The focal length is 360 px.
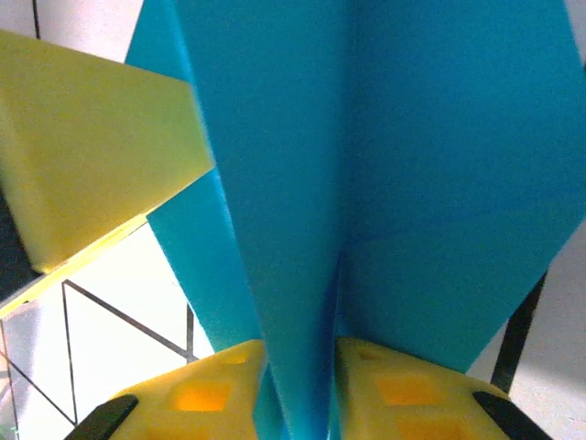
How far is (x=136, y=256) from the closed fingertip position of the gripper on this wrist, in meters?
0.090

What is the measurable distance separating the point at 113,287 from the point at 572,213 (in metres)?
0.169

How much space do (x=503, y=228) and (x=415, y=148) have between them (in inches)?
0.92

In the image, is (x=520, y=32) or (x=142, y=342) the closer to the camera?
(x=520, y=32)

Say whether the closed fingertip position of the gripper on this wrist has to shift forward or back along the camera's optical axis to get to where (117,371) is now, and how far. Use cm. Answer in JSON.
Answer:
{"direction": "forward", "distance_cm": 8.6}

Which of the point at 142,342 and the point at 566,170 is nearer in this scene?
the point at 566,170

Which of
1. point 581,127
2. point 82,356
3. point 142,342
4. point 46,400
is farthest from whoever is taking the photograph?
point 46,400

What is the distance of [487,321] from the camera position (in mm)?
76

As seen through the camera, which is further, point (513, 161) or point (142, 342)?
point (142, 342)

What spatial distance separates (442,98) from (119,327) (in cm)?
16.6

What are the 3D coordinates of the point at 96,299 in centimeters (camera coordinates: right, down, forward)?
(-9.6, 3.7, 17.6)

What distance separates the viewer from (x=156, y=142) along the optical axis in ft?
0.198

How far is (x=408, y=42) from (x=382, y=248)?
4.3 centimetres

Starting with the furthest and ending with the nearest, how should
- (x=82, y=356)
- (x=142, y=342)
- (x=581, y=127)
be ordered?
(x=82, y=356)
(x=142, y=342)
(x=581, y=127)

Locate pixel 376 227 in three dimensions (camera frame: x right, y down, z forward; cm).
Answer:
(1.9, 0.1, 8.2)

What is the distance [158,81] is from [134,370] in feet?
0.500

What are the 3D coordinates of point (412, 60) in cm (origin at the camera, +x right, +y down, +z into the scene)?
(2.3, -3.2, 7.0)

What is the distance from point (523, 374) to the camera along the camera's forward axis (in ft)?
0.254

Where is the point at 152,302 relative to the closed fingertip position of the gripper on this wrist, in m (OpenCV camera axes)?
(-0.061, -0.001, 0.057)

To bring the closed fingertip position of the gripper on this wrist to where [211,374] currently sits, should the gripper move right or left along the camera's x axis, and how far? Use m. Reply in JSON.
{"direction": "left", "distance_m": 0.018}

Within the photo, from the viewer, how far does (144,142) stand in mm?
58

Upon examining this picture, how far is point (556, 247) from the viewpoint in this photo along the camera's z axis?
0.225ft

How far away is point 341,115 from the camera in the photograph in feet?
0.243

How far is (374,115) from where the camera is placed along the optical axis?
0.248ft

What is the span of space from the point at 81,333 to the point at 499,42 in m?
0.218

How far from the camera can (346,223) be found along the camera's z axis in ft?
0.274

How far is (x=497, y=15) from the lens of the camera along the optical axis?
62mm
